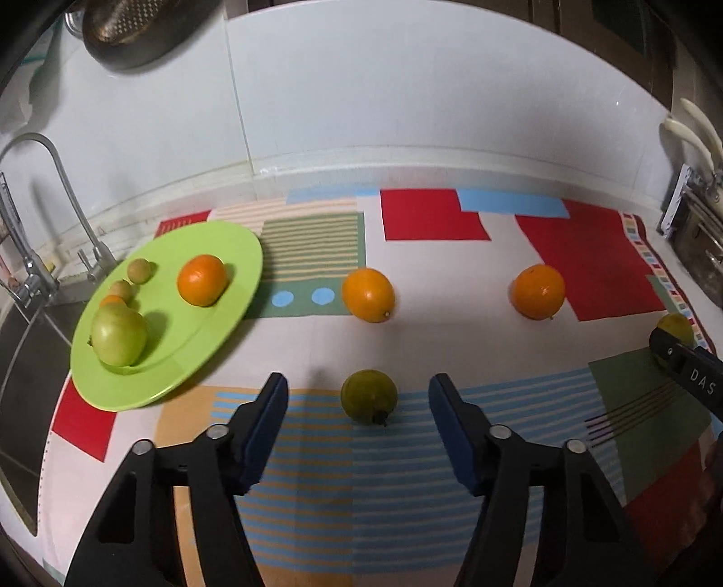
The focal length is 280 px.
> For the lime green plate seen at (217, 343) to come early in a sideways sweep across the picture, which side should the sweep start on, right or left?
left
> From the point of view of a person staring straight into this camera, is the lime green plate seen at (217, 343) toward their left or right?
right
